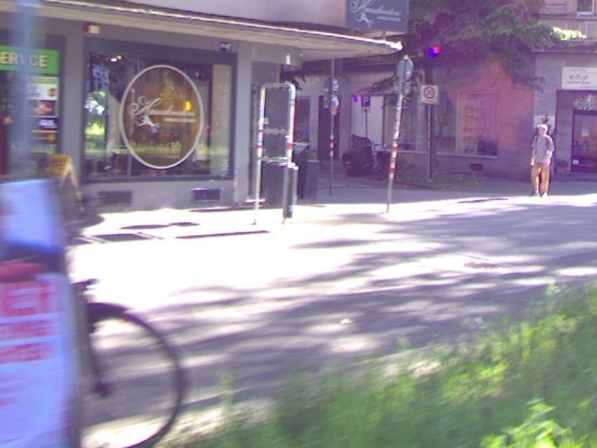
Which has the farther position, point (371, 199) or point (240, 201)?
point (371, 199)

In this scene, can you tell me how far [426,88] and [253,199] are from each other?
1262 cm

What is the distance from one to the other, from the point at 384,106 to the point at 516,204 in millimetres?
17829

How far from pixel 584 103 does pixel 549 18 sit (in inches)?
242

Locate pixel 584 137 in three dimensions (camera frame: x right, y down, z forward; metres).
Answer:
(10.98, -3.23, 32.47)

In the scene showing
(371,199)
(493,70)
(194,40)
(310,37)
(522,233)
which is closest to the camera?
(522,233)

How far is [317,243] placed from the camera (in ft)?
36.9

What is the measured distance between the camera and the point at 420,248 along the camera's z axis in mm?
11267

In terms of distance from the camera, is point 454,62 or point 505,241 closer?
point 505,241

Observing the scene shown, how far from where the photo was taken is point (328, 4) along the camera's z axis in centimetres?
1566

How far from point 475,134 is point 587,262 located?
68.3 ft

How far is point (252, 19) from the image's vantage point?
13.6 metres

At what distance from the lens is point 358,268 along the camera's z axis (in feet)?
31.1

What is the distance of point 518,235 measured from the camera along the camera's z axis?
1294 centimetres

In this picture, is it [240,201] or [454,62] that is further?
[454,62]

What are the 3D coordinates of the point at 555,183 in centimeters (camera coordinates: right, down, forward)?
(768, -118, 2540)

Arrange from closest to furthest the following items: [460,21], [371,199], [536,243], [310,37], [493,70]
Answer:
1. [536,243]
2. [310,37]
3. [371,199]
4. [460,21]
5. [493,70]

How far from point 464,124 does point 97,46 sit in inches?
798

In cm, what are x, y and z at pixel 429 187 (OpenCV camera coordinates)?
(359, -98, 2315)

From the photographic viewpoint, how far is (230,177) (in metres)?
15.3

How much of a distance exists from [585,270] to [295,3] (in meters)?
7.77

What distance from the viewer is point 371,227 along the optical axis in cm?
1304

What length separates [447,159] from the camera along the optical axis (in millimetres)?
31534
